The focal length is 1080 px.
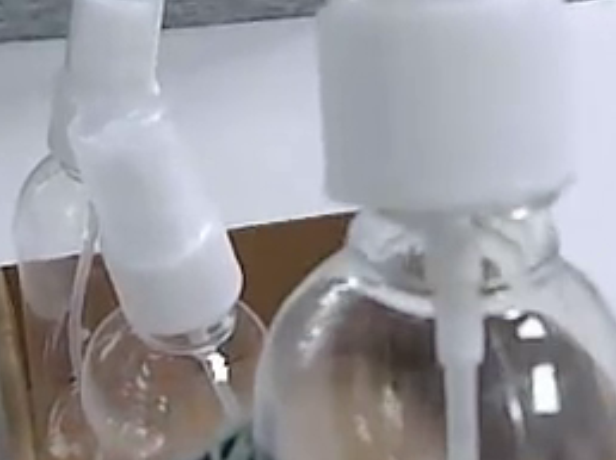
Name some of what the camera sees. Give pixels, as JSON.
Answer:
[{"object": "clear spray bottle", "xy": [454, 437]}]

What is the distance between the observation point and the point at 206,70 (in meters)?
0.432

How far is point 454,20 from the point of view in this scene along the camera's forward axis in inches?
3.47

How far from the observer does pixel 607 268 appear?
0.373 m

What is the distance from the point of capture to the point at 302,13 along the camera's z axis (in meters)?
0.480

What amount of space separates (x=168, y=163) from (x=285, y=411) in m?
0.100

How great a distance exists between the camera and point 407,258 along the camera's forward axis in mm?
96

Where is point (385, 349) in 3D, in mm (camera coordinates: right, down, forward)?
(7, 11, 98)

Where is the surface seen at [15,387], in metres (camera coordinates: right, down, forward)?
(-0.070, 0.038, 0.268)

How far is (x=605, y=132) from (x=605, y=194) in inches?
1.54

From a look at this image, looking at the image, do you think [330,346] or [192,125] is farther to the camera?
[192,125]

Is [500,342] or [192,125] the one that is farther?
[192,125]

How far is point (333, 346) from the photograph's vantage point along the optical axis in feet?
0.332

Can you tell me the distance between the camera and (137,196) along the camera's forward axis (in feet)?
0.652

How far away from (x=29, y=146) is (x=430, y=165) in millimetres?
317

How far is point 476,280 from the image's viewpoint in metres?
0.095
